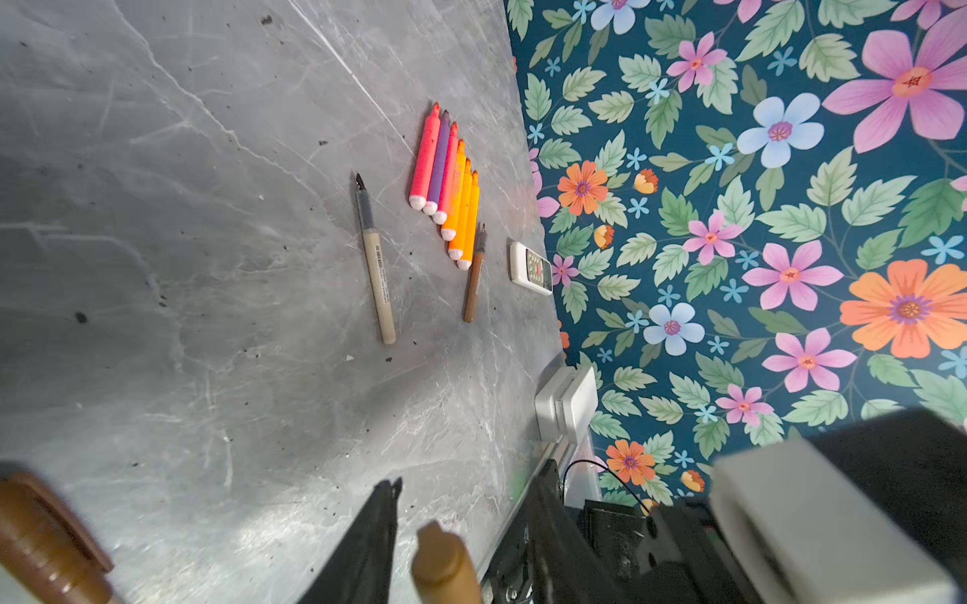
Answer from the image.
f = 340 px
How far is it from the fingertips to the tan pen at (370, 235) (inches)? It's 8 in.
